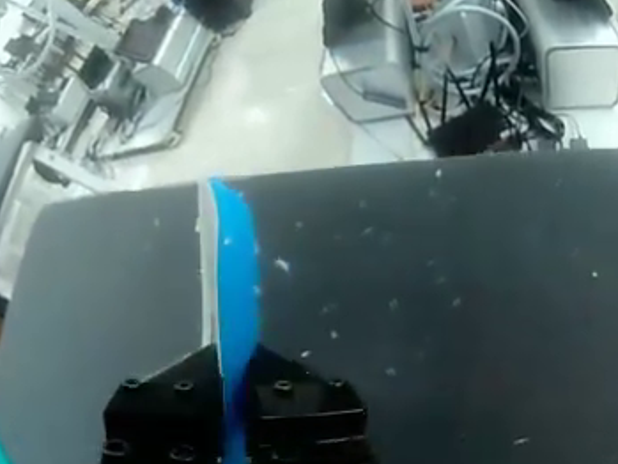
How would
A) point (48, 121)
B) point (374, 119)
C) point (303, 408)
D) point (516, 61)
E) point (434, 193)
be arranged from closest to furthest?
point (303, 408), point (434, 193), point (516, 61), point (374, 119), point (48, 121)

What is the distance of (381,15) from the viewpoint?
851 mm

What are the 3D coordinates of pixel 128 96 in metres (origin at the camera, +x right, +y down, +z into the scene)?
(-1.027, -0.797, 1.894)

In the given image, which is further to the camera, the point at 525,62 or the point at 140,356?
the point at 525,62

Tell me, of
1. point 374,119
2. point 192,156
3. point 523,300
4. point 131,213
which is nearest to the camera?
point 523,300

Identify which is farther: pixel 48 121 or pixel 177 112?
pixel 48 121

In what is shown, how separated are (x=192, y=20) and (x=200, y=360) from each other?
2051mm

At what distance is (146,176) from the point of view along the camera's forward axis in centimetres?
173.2

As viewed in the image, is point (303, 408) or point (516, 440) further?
point (516, 440)

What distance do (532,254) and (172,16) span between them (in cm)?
204.2

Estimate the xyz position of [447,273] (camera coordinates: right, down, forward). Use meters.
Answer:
(0.068, 0.020, 0.174)

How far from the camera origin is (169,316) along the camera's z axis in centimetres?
25.6

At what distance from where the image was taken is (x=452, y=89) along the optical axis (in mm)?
857

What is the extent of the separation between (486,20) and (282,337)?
88.8 centimetres

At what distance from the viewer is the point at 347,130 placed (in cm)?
118.0

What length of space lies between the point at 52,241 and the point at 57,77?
10.966ft

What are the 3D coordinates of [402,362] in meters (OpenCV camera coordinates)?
(0.047, 0.061, 0.168)

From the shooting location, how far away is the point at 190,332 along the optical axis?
0.24 metres

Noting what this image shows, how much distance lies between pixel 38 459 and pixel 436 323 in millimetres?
423

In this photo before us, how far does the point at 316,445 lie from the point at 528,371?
0.12 m

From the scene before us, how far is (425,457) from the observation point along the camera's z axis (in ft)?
0.47

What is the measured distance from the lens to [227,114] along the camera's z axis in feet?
5.10

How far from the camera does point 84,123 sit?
248.4 cm
